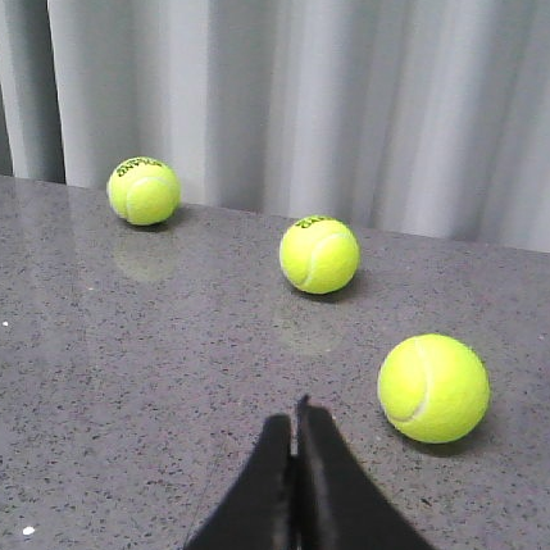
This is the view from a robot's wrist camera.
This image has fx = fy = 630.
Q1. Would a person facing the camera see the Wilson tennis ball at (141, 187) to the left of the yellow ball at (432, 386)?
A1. no

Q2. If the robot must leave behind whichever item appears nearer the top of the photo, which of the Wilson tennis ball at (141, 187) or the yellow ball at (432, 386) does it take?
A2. the yellow ball

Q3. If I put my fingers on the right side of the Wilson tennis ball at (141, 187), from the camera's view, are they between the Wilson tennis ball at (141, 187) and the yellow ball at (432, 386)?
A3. yes

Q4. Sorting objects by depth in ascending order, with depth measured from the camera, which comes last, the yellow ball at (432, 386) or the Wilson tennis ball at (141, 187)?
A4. the Wilson tennis ball

